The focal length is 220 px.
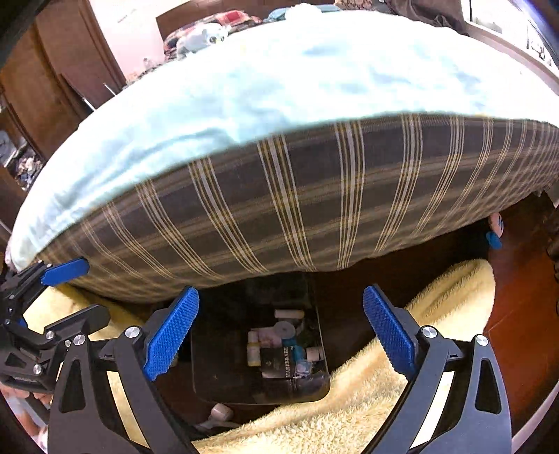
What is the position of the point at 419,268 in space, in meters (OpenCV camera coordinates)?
(0.283, 0.078, 0.362)

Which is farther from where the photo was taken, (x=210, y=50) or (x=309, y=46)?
(x=210, y=50)

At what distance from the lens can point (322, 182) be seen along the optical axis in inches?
4.57

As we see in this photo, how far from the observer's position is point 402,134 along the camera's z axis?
0.313ft

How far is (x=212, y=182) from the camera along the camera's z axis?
0.111 m

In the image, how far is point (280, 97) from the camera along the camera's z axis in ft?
0.303

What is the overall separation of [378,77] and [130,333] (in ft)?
0.552

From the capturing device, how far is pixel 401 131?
94mm

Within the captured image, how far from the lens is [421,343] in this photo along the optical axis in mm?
58

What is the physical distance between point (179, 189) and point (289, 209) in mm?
66

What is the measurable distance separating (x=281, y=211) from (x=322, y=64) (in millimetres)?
90

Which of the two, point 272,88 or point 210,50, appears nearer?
point 272,88

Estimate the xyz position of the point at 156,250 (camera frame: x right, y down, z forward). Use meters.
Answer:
(-0.094, 0.016, 0.145)

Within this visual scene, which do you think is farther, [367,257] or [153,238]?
[367,257]

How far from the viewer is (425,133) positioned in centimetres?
9.4

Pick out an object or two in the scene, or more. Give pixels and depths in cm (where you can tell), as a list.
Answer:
- light blue sheet (279, 80): 9.1 cm
- yellow fluffy blanket (384, 367): 23.8 cm
- small white bottle (221, 411)
- dark bin (216, 362)

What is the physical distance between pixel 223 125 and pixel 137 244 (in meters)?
0.111

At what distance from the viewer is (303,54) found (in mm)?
88
